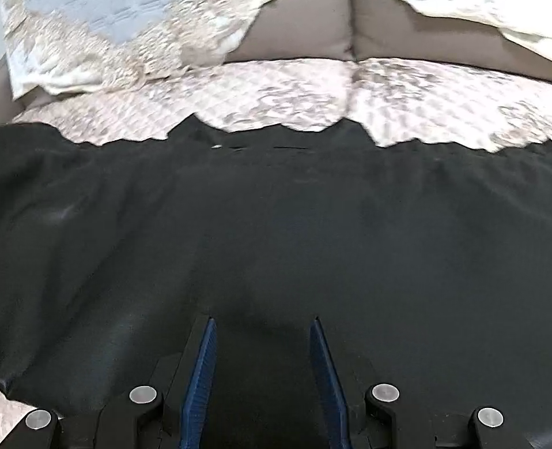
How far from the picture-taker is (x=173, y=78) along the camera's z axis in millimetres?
527

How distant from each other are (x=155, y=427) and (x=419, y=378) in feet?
0.374

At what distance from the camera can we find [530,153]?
0.232m

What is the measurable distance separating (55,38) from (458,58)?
71.2 cm

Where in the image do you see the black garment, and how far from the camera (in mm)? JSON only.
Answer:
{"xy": [320, 254], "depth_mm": 190}

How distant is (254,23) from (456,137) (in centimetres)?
34.1

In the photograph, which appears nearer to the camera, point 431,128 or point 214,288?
point 214,288

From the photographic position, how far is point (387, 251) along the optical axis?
0.187 metres

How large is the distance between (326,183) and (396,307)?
3.98 inches

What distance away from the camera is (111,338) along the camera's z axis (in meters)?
0.159

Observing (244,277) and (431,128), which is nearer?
(244,277)

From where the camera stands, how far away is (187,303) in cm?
17.4

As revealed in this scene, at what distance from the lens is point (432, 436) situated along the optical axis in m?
0.060

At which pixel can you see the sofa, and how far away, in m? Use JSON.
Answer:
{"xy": [436, 93], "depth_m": 0.392}

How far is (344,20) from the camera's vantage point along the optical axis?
0.497 m

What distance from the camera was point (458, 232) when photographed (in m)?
0.189

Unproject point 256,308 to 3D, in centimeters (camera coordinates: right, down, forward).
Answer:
(-0.9, 4.1, 17.0)

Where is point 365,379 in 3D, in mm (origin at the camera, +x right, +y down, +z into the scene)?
(23, 39, 83)

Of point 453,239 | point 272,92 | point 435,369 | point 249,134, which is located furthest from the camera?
point 272,92
